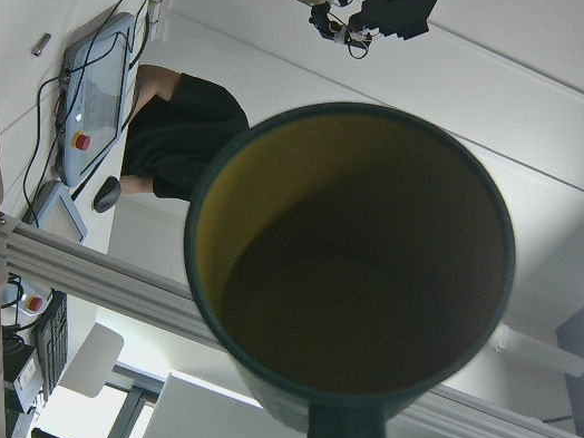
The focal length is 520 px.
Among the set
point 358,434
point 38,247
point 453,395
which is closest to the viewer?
point 358,434

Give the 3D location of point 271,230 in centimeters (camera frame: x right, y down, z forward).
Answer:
(-0.7, 0.4, 16.7)

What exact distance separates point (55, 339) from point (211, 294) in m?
1.37

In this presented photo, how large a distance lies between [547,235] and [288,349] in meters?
2.99

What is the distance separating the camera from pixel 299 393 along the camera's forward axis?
0.10 meters

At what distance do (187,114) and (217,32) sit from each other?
3.132 feet

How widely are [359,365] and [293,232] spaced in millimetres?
50

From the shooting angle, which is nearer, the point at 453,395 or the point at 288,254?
the point at 288,254

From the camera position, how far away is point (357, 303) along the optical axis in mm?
184

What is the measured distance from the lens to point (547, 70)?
2.31 metres

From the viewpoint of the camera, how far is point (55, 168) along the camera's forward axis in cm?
96.7

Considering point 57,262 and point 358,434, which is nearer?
point 358,434

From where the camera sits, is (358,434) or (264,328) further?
(264,328)

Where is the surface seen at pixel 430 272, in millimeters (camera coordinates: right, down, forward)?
(43, 17, 160)

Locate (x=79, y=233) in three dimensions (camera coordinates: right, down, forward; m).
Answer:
(-0.479, 0.033, 1.177)

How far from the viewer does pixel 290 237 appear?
176mm

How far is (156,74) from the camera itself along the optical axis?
160.4 cm

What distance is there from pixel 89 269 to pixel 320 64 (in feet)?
6.78

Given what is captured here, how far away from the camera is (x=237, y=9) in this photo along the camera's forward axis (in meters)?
2.38

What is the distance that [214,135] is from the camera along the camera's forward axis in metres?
1.70

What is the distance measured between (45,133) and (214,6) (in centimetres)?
171.7

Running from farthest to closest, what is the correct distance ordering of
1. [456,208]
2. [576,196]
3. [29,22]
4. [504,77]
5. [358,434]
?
[576,196] > [504,77] > [29,22] > [456,208] > [358,434]

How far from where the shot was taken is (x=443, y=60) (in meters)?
2.36
